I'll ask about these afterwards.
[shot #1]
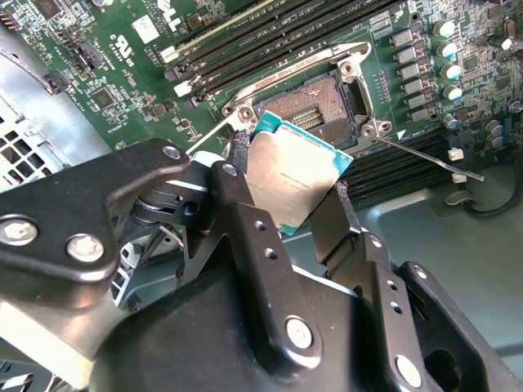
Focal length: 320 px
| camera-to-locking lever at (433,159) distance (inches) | 8.4 |
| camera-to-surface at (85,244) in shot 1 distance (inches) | 2.4 |
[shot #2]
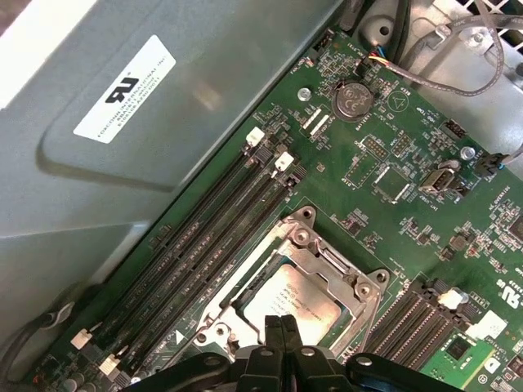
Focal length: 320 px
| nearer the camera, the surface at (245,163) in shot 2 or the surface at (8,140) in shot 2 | surface at (8,140) in shot 2 |
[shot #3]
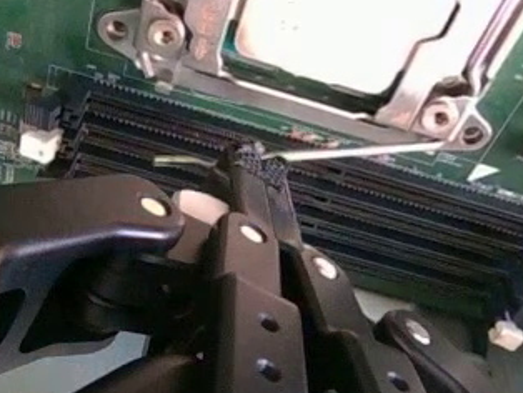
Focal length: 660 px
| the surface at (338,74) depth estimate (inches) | 6.2 |
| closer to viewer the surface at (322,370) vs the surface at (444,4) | surface at (322,370) |
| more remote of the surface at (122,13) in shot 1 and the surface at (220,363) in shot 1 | surface at (122,13) in shot 1 |
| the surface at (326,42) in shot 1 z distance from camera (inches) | 7.7 |
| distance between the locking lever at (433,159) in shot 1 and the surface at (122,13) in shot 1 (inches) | 8.5 |
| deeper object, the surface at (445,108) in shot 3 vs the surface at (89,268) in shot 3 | surface at (445,108) in shot 3 |
